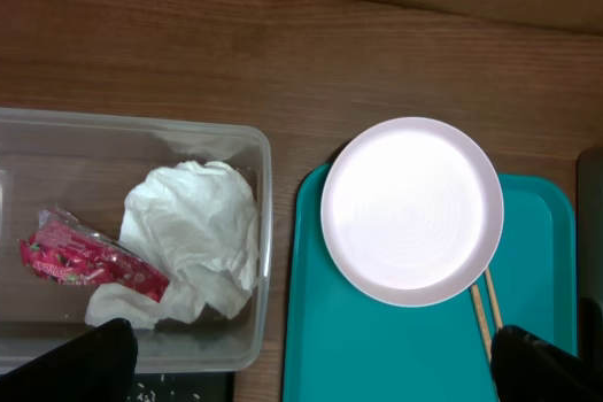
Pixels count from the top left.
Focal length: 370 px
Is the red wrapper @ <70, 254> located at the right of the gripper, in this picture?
No

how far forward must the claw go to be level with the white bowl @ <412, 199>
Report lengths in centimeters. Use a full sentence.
Moving straight along its axis, the tool tip reaches the level of the white bowl @ <412, 199> after 28.4 cm.

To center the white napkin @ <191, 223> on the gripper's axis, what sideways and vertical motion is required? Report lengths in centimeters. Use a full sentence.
The alignment correction needed for the white napkin @ <191, 223> in gripper coordinates is 11.6 cm left and 9.3 cm down.

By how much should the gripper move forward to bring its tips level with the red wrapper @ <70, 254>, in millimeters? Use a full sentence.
The along-axis distance from the fingertips to the red wrapper @ <70, 254> works out to 203 mm.

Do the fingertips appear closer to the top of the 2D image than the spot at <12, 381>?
Yes.

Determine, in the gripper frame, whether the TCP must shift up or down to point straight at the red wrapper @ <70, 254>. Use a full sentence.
In gripper coordinates, pointing straight at the red wrapper @ <70, 254> requires the gripper to move down.

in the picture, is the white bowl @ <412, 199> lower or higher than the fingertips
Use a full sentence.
The white bowl @ <412, 199> is higher in the picture.

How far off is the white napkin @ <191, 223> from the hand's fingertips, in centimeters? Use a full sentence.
Measured at the fingertips, my distance to the white napkin @ <191, 223> is 27.8 cm.

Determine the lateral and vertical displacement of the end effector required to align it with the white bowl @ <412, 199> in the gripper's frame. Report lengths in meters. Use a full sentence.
Aligning the claw with the white bowl @ <412, 199> in the gripper's own frame takes 0.101 m right and 0.091 m down.

